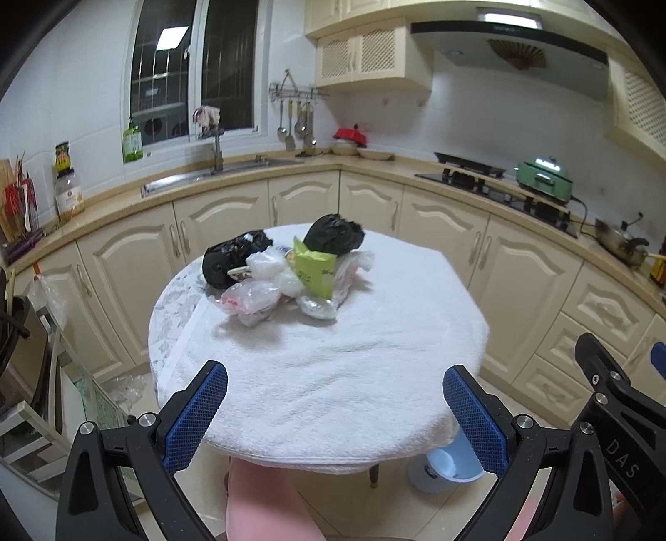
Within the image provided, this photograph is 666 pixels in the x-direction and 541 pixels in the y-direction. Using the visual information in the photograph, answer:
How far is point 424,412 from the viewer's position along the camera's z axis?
0.247 metres

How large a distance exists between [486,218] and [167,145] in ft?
5.493

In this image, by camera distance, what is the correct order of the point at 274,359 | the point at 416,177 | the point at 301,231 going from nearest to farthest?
1. the point at 274,359
2. the point at 301,231
3. the point at 416,177

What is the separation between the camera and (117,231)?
685mm

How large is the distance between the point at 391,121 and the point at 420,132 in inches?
9.74

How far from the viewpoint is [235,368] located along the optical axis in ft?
0.943

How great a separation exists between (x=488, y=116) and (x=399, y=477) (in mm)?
1781

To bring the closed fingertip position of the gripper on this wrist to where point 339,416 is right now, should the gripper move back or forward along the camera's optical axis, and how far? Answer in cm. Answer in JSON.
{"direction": "forward", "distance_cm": 11.3}

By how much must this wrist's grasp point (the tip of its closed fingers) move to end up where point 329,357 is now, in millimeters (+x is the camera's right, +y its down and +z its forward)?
(-6, 47, 184)

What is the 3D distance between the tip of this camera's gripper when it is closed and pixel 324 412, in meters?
0.148

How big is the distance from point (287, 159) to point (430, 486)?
5.711 feet

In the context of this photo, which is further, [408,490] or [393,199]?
[393,199]

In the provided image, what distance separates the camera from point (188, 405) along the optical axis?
0.075 meters

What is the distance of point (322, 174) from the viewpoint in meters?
1.226

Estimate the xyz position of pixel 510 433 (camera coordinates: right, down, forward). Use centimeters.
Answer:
(5.8, 4.7, 6.1)

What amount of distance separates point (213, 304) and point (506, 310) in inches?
40.41

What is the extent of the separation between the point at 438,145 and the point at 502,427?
1.689 metres

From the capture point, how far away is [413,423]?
237mm

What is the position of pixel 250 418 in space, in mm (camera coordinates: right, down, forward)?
(-86, 130, 233)

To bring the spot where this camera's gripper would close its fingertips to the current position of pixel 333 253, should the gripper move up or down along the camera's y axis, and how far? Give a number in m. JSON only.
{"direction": "up", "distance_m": 0.091}

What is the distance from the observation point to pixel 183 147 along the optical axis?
1.138 m

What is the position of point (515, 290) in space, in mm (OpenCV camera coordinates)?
(703, -2, 825)

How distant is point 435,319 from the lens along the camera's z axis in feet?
1.242

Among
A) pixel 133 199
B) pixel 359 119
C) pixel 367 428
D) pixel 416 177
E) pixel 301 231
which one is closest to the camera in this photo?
pixel 367 428

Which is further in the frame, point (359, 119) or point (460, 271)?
point (359, 119)

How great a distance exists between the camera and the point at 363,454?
20.9 cm
